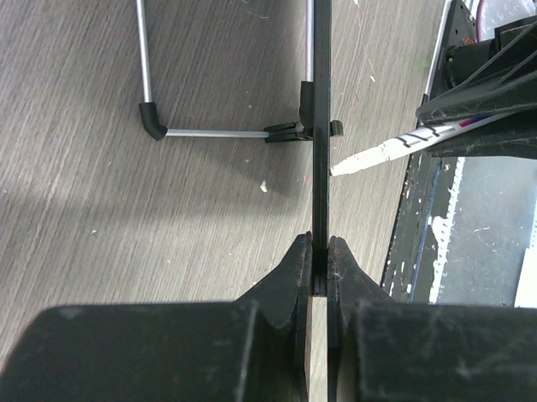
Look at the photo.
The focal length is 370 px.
the marker seen at (416,141) lateral side: right
depth of the marker seen at (416,141) (centimeters): 18
